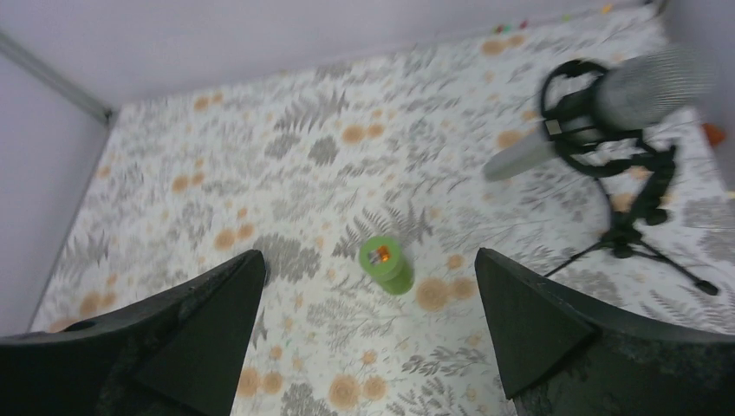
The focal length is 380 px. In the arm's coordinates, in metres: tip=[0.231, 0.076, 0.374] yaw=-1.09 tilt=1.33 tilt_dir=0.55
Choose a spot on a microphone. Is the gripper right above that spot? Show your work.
Microphone: at (607, 104)
Where the gripper would land: (452, 349)
Offset right in the picture: about 0.142 m
Offset up in the picture: about 0.129 m
Picture right, in the arm's axes = (cos(yaw), sin(yaw)) = (cos(-1.09), sin(-1.09)) = (0.462, -0.887)
Picture up, in the arm's axes = (-sin(yaw), cos(yaw)) = (0.887, 0.462)
Move = offset right * picture right + offset up * picture up = 0.142 * (0.462, -0.887) + 0.129 * (0.887, 0.462) = (0.180, -0.066) m
Goal = tip + move = (0.231, 0.076) + (0.180, -0.066) = (0.411, 0.010) m
Distance to move = sqrt(0.180^2 + (-0.066)^2) = 0.192 m
Lined up (within 0.02 m)? 0.192 >= 0.02, so no
